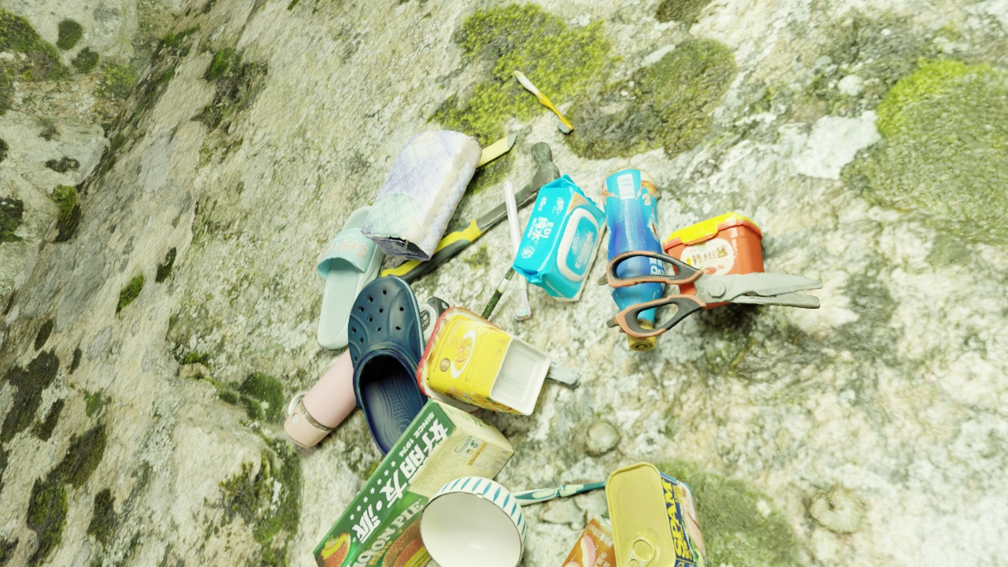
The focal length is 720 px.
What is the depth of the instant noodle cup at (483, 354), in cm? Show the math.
Opposite edges: (426, 344), (540, 390)
Physical span: about 14.5 cm
Span in the image = sqrt((540 - 426)^2 + (390 - 344)^2) = 123 px
Distance = focal length * physical span / span in the image = 720 * 14.5 / 123 = 84.9 cm
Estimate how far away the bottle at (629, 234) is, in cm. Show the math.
Opposite edges: (627, 168), (644, 350)
Physical span: about 20.9 cm
Span in the image = sqrt((644 - 627)^2 + (350 - 168)^2) = 183 px
Distance = focal length * physical span / span in the image = 720 * 20.9 / 183 = 82.2 cm
